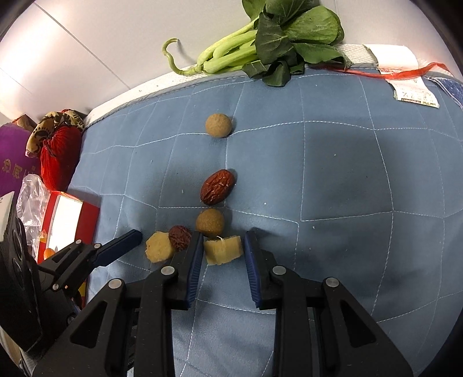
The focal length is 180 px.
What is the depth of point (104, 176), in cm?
22.6
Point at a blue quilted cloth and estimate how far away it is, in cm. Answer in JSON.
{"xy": [349, 186], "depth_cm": 9.8}
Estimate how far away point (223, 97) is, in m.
0.177
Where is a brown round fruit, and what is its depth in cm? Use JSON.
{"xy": [209, 221], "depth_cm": 12.5}
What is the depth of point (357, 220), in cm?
8.9
